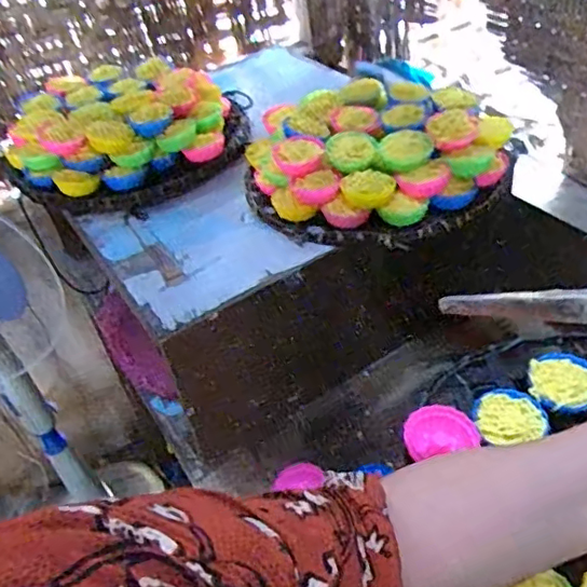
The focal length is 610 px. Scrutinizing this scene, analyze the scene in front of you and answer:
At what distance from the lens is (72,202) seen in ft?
2.685

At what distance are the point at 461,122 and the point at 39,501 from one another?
2.787 feet

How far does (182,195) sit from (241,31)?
0.725 m

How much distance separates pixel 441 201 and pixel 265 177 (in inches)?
8.87

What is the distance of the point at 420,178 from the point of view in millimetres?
710

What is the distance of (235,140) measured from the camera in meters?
0.904

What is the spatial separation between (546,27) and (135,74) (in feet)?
2.091

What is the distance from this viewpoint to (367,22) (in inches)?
52.67

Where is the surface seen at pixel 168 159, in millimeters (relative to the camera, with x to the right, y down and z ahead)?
(-172, -186, 846)

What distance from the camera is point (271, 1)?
1.388 m

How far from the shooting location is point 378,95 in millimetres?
830

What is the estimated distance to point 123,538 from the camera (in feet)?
0.844

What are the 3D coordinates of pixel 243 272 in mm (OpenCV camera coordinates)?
(-57, -24, 700)

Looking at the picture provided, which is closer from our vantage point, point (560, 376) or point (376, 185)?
point (560, 376)

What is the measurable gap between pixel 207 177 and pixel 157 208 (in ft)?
0.292

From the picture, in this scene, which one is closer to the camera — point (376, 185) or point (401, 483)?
point (401, 483)

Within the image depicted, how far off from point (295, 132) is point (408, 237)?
0.198 metres

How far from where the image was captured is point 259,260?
71.2 centimetres

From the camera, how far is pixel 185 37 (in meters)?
1.344

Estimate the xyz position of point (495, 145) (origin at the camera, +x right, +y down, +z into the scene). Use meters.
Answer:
(0.245, -0.179, 0.740)

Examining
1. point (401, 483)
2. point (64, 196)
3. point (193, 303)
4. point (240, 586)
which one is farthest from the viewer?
point (64, 196)

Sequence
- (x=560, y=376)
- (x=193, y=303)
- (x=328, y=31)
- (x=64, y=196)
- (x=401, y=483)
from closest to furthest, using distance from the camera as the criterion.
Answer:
(x=401, y=483)
(x=560, y=376)
(x=193, y=303)
(x=64, y=196)
(x=328, y=31)

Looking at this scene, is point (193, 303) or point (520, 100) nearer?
point (193, 303)
